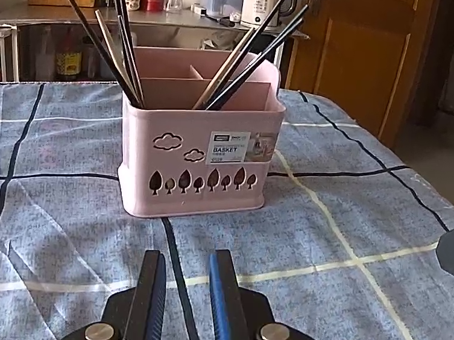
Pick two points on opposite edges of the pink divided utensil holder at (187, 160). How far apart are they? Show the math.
Physical size ≈ 17.3 cm
Edge pixels: (197, 213), (207, 50)
Apparent size = sqrt((207 - 197)^2 + (213 - 50)^2) = 163 px
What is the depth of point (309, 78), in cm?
158.8
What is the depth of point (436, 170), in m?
2.15
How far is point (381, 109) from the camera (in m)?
1.78
